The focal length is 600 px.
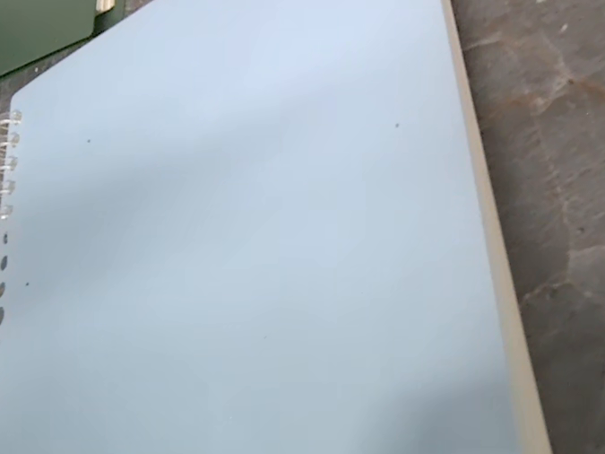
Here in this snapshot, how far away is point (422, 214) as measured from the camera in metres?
0.140

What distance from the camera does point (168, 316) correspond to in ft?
0.606

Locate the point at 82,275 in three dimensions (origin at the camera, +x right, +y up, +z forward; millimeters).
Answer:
(-73, -16, 221)

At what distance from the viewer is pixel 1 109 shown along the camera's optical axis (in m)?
0.295

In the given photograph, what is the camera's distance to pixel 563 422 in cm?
11.4

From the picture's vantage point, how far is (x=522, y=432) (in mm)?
114

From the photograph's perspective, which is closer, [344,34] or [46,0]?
[344,34]

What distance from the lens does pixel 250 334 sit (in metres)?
0.162

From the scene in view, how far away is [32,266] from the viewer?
0.801 ft

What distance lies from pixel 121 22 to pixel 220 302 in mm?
124

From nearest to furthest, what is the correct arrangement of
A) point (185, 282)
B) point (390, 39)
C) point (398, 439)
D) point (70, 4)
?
1. point (398, 439)
2. point (390, 39)
3. point (185, 282)
4. point (70, 4)

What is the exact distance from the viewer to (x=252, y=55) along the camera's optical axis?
0.191 meters

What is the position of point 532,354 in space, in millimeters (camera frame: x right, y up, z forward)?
(49, -25, 121)

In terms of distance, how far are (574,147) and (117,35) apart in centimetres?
18.1

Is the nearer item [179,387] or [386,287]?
[386,287]

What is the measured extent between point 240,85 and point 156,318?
0.070 meters

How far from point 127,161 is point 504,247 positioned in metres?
0.138
